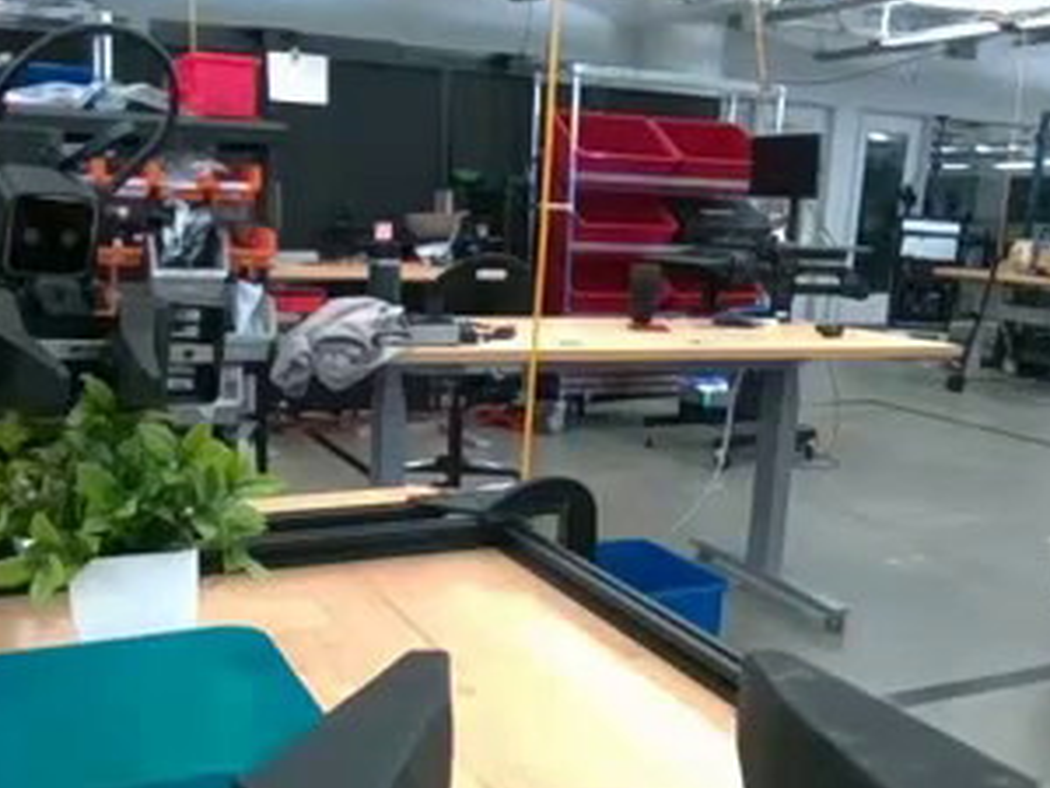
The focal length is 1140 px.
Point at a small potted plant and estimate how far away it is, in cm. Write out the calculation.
Position in the image: (99, 492)
Edges: (48, 598), (159, 415)
Size in the image = sqrt((159 - 48)**2 + (598 - 415)**2) = 214 px
Real size ~ 10.5 cm
Distance from the camera = focal length * real size / size in the image = 1140 * 10.5 / 214 = 55.9 cm
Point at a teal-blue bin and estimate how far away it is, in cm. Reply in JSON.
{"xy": [113, 726], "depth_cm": 48.6}
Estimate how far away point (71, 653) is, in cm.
47.4
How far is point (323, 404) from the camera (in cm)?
269.7
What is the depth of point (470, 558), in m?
0.837
